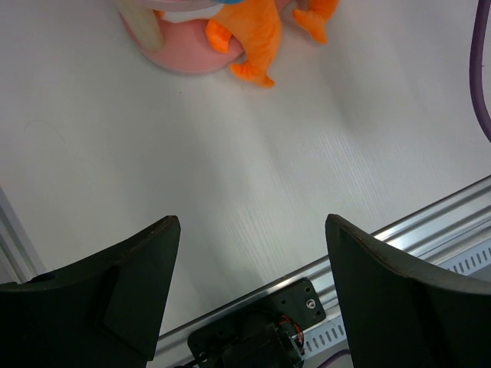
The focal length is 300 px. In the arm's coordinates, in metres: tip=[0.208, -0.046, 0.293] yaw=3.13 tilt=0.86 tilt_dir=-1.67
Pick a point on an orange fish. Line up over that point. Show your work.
Orange fish: pixel (312, 19)
Going straight down, the gripper lands at: (233, 195)
Offset right in the image: about 0.099 m
Offset up in the image: about 0.226 m
Image right, in the arm's axes = (cos(yaw), sin(yaw)) = (cos(3.13), sin(3.13)) = (-1.000, 0.012)
Image up, in the arm's axes = (-sin(yaw), cos(yaw)) = (-0.012, -1.000)
Move = offset right * image right + offset up * image up = 0.099 * (-1.000, 0.012) + 0.226 * (-0.012, -1.000) = (-0.102, -0.225) m
Goal = tip + move = (0.208, -0.046) + (-0.102, -0.225) = (0.106, -0.271) m
Distance to move = sqrt((-0.102)^2 + (-0.225)^2) = 0.247 m
Lined up before moving (within 0.02 m)? 0.247 >= 0.02, so no
